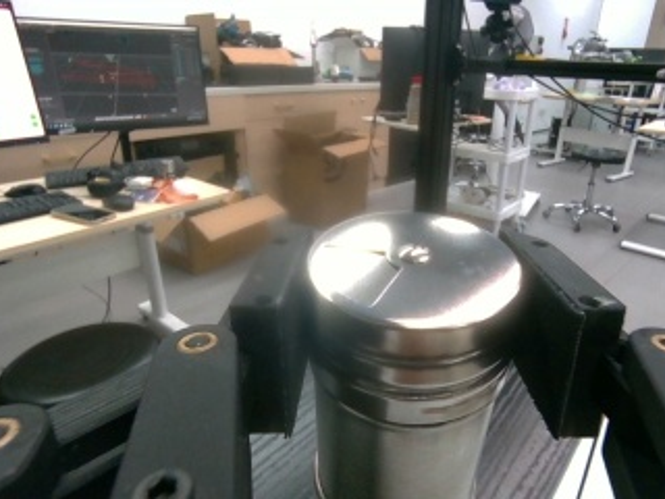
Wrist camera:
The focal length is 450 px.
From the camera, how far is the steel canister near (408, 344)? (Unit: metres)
Looks like 0.063m.
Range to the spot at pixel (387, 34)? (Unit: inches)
81.2in or so.
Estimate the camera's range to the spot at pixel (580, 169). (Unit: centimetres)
Roughly 416.9cm.
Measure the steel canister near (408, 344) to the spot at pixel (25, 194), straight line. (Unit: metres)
Estimated: 1.528m.
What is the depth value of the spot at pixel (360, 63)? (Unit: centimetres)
Roughly 336.4cm from the viewpoint.
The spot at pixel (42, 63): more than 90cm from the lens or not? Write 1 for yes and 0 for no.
1
